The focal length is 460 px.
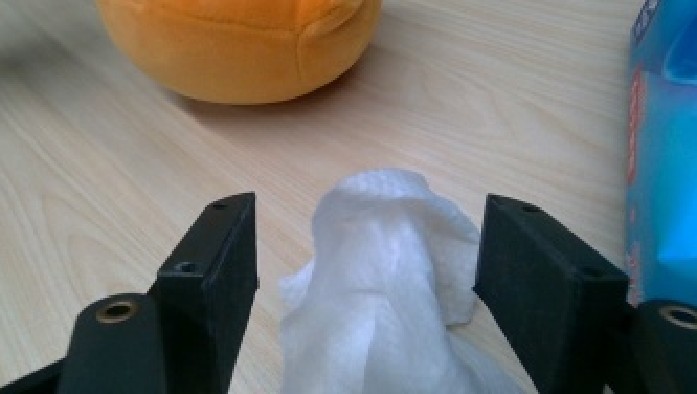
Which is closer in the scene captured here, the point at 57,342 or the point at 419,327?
the point at 419,327

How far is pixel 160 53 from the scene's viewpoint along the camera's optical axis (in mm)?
204

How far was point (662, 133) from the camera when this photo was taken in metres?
0.14

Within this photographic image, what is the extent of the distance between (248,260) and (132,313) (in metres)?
0.04

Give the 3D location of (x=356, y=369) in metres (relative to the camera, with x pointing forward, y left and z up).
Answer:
(0.120, -0.002, -0.045)

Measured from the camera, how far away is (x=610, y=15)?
0.25m

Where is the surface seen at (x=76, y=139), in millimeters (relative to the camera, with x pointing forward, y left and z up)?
(258, 160, 34)

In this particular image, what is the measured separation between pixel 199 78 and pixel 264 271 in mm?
98

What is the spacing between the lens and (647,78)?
163 mm

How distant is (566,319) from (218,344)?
5.5cm

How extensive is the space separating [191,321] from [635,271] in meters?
0.12

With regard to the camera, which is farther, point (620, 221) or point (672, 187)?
point (620, 221)

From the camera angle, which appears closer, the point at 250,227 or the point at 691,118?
the point at 250,227

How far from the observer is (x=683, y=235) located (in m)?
0.11

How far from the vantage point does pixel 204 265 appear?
7.2 centimetres

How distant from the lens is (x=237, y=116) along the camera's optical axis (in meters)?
0.25

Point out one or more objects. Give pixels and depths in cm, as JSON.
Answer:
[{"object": "wipe", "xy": [392, 296], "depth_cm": 12.8}]

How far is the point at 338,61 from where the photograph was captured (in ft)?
0.71
